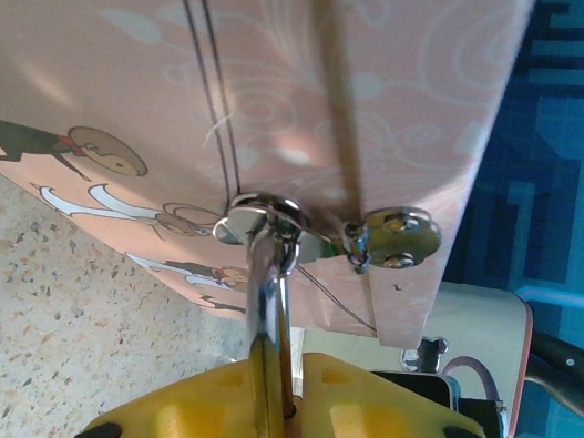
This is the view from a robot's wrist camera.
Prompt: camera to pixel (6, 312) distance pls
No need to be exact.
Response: 11 cm

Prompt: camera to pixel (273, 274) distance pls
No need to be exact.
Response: 6 cm

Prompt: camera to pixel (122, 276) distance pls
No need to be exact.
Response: 15 cm

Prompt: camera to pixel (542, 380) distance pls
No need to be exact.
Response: 47 cm

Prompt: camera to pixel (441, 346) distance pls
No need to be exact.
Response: 40 cm

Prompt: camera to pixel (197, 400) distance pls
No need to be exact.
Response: 7 cm

